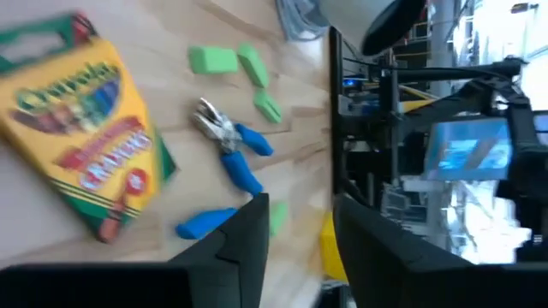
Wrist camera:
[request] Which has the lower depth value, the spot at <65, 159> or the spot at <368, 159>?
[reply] The spot at <65, 159>
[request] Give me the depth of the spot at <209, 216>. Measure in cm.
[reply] 24.1 cm
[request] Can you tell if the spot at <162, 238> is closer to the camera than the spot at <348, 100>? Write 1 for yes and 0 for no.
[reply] 1
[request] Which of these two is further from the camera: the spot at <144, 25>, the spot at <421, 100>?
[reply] The spot at <421, 100>
